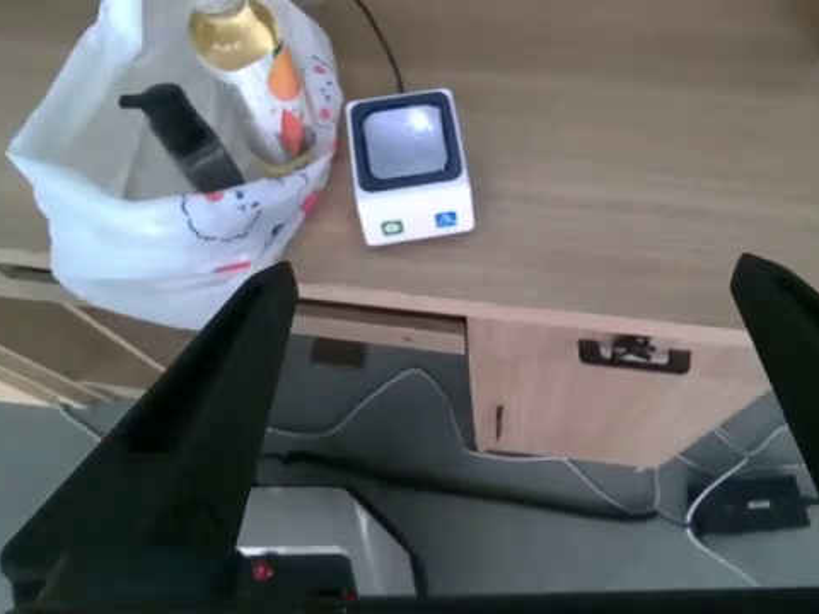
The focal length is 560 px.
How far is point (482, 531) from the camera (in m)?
1.061
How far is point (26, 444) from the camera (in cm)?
105.5
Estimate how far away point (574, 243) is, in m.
0.474
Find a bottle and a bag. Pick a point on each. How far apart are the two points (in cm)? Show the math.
Bottle: pixel (198, 152), depth ≈ 42.0 cm
Bag: pixel (159, 246), depth ≈ 39.8 cm
Offset across the image ≈ 7.6 cm
Depth offset = 42.0 − 39.8 = 2.2 cm
Total distance = √(offset across the image² + depth offset²) = √(7.6² + 2.2²) = 7.9 cm
